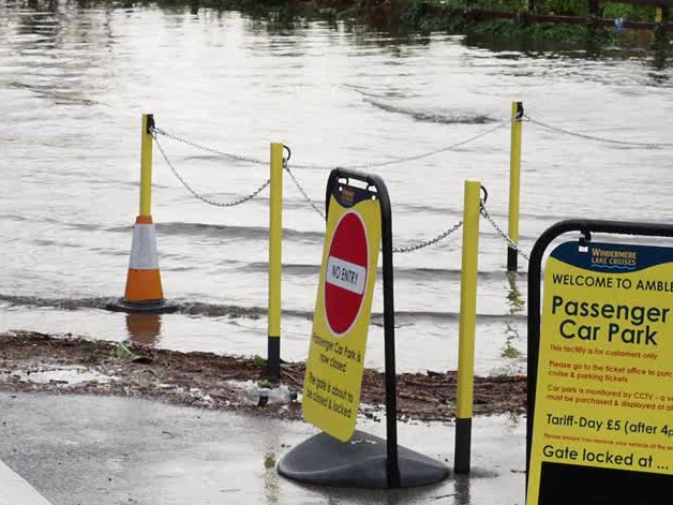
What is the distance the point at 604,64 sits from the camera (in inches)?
1196

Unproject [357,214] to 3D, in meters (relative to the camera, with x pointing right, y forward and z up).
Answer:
(0.09, 6.79, 0.16)

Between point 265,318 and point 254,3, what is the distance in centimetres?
3465

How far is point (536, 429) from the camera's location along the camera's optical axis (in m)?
5.61

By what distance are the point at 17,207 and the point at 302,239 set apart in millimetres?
2942

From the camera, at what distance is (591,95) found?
25.0 m

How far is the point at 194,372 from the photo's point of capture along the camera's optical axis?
889 centimetres

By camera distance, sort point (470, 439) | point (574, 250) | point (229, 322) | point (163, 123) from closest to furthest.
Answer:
1. point (574, 250)
2. point (470, 439)
3. point (229, 322)
4. point (163, 123)

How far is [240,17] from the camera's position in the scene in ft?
137

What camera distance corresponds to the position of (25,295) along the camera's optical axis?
1119cm

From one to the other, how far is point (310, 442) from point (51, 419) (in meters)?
1.35

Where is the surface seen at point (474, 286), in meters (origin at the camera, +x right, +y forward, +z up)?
(0.60, 7.00, -0.15)

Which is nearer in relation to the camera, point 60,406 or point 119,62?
point 60,406

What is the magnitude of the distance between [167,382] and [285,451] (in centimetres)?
148

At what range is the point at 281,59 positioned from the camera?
3025 centimetres

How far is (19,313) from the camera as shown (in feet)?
35.1

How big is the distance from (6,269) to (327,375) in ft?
18.3

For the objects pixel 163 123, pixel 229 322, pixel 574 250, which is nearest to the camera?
pixel 574 250

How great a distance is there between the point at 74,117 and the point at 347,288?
15.0 m

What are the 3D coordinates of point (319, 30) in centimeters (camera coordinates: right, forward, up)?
(-39, 3767, 526)

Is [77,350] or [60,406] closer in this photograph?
[60,406]

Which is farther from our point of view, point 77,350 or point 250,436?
point 77,350

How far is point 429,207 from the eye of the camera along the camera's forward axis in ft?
49.3
